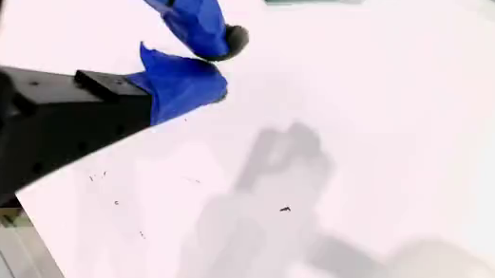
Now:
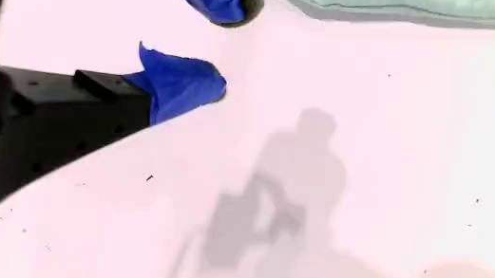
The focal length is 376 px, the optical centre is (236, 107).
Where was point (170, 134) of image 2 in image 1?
[346, 144]
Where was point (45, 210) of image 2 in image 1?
[135, 173]
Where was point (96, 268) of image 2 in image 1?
[199, 269]
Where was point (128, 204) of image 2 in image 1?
[259, 211]
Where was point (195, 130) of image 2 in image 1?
[392, 153]
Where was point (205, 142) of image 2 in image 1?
[408, 176]
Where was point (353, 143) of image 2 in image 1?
out of view
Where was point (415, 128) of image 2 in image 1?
out of view
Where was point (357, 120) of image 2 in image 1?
out of view
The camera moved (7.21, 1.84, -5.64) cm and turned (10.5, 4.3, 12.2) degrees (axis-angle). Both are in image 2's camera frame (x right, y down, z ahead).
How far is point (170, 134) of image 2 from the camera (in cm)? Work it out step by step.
Same point in image 1: (346, 144)
Lens distortion: small
Without the rotation = (346, 144) rotated by (-10.5, -4.3, -12.2) degrees = (332, 192)
Parallax in x = 332 − 170 = 162 px
Pixels from centre = 332 − 236 = 96 px
Depth = (focal length × move right − pixels from centre × move ahead) ÷ parallax = (376 × 7.21 − 96 × (-5.64)) ÷ 162 = (2710.96 − (-541.44)) ÷ 162 = 3252.4 ÷ 162 = 20.1 cm
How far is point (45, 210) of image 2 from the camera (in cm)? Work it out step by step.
Same point in image 1: (135, 173)
Lens distortion: small
Without the rotation = (135, 173) rotated by (-10.5, -4.3, -12.2) degrees = (123, 274)
Parallax in x = 123 − 45 = 78 px
Pixels from centre = 123 − 236 = -113 px
Depth = (focal length × move right − pixels from centre × move ahead) ÷ parallax = (376 × 7.21 − (-113) × (-5.64)) ÷ 78 = (2710.96 − 637.32) ÷ 78 = 2073.64 ÷ 78 = 26.6 cm
